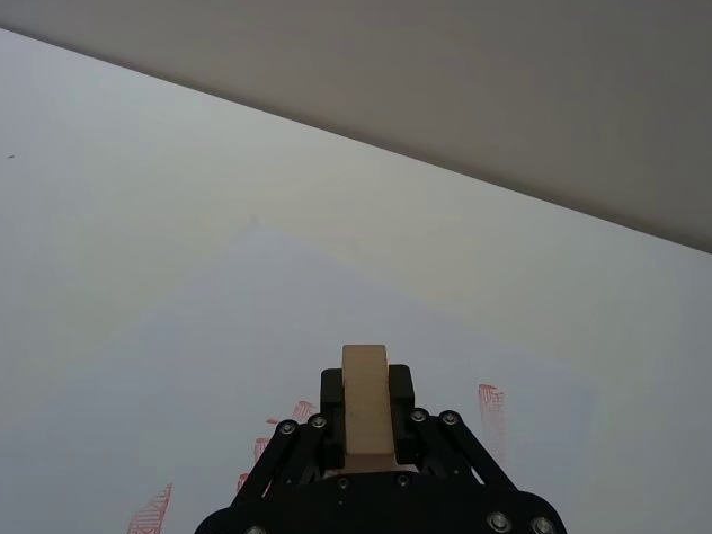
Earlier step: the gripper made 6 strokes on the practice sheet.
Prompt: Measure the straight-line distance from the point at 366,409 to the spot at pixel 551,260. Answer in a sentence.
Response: The actual distance between the point at 366,409 and the spot at pixel 551,260 is close to 14 cm.

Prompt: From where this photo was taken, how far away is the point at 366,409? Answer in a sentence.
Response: From where the picture was taken, the point at 366,409 is about 16 cm away.

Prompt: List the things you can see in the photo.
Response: A black gripper holding a tan block, and a pale sheet with red marks on a white surface.

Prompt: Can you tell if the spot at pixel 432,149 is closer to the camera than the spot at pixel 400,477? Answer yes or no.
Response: no

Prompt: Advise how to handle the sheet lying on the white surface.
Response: Lift it gently by an edge to avoid creasing.

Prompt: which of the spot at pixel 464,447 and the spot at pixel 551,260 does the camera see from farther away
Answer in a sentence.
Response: Seen from the camera, of the spot at pixel 464,447 and the spot at pixel 551,260 the further one is the spot at pixel 551,260.

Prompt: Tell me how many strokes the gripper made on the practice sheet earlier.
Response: The gripper made 6 strokes on the practice sheet.

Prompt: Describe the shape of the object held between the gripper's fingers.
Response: It is a long rectangular block with straight sides.

